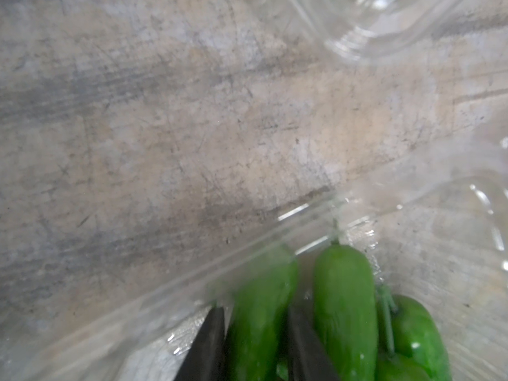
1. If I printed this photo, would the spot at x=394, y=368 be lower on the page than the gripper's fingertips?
yes
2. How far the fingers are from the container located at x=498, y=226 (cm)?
12.5 cm
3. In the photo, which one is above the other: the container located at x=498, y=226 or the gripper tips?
the container located at x=498, y=226
